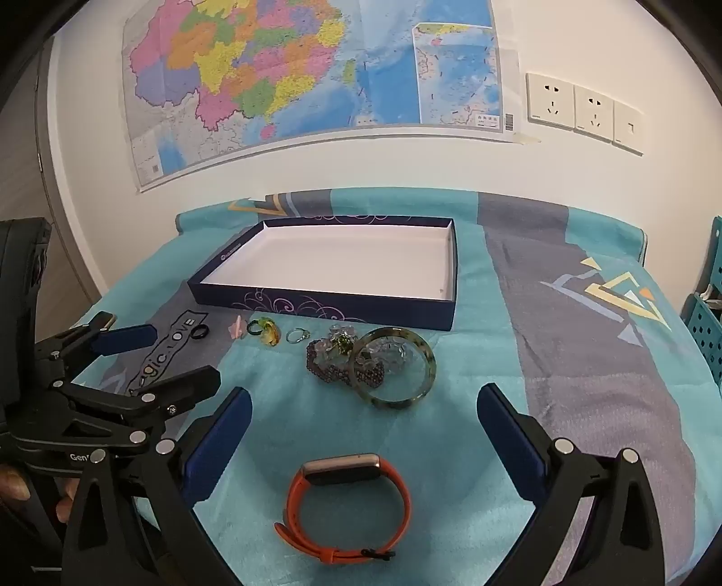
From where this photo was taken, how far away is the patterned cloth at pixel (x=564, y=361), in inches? About 7.2 inches.
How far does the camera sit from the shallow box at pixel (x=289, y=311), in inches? About 10.4 inches.
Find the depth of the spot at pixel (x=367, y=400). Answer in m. About 0.183 metres.
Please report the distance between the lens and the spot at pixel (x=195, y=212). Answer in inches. About 21.7 inches.
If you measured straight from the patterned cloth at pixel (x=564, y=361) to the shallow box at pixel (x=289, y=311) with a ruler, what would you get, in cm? About 25.7 centimetres.
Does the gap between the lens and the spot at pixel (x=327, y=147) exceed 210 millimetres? Yes.
